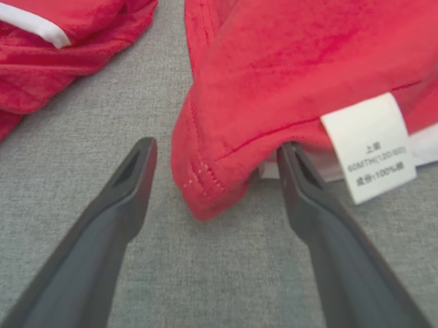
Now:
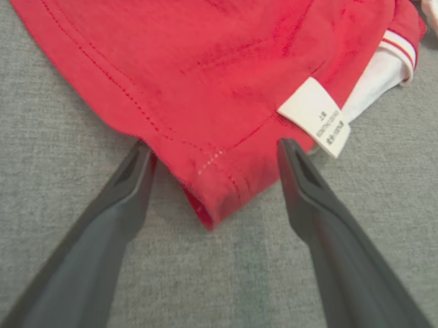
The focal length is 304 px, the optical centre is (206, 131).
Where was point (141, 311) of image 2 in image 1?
[431, 241]
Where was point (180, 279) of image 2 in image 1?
out of view
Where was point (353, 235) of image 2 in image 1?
on the gripper
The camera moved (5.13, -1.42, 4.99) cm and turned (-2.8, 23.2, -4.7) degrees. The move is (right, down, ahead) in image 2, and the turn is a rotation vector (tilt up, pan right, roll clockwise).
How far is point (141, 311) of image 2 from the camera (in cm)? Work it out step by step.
In image 1: (431, 241)
Lens distortion: too large to triangulate
Depth ~ 9.3 cm
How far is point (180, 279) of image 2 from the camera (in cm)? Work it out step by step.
In image 1: out of view, so can't triangulate
Depth ~ 10.0 cm
